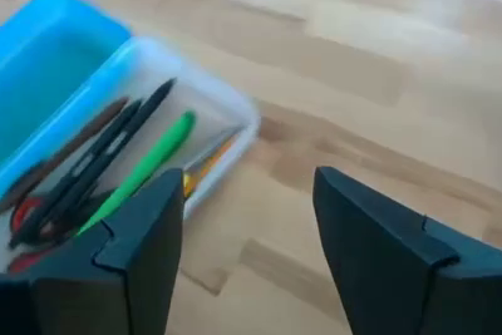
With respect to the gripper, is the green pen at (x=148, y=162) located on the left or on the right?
left

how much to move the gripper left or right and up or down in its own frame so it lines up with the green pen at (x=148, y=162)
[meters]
left 0.063 metres / down 0.077 metres

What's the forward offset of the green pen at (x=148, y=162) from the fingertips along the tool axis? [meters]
0.173 metres

